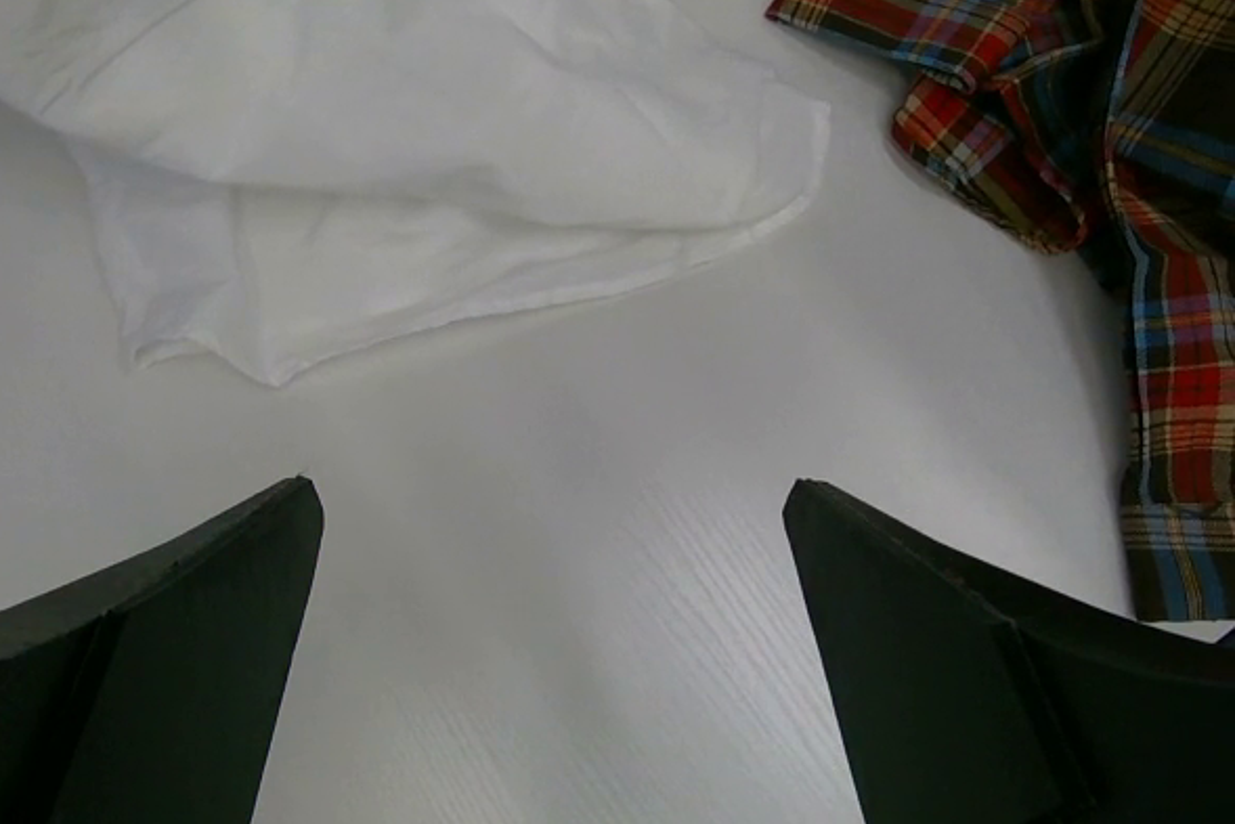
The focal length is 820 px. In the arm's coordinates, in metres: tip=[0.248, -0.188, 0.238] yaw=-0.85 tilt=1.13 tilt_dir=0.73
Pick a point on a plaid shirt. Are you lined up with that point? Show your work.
Plaid shirt: at (1059, 19)
Going straight down, the gripper lands at: (563, 573)
Gap right in the image ≈ 0.236 m
Gap up in the image ≈ 0.263 m
Image right, in the arm's axes = (cos(yaw), sin(yaw)) = (cos(-0.85), sin(-0.85)) = (0.660, -0.751)
Image up, in the arm's axes = (-sin(yaw), cos(yaw)) = (0.751, 0.660)
Move = gap right × image right + gap up × image up = 0.236 × (0.660, -0.751) + 0.263 × (0.751, 0.660) = (0.353, -0.004) m
Target = tip + move = (0.248, -0.188) + (0.353, -0.004) = (0.601, -0.192) m
Distance to move = √(0.353² + (-0.004)²) = 0.353 m
Lined up (within 0.02 m)? 0.353 ≥ 0.02, so no
